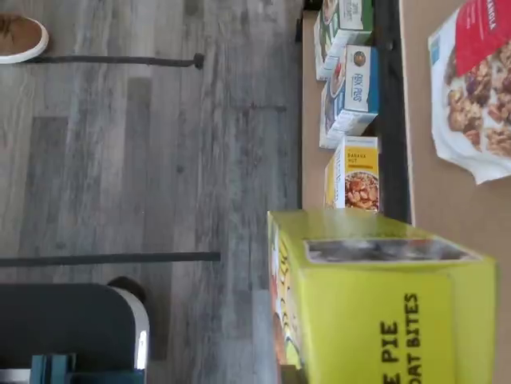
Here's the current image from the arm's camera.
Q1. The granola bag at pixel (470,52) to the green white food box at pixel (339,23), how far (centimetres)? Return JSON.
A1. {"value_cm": 60.8}

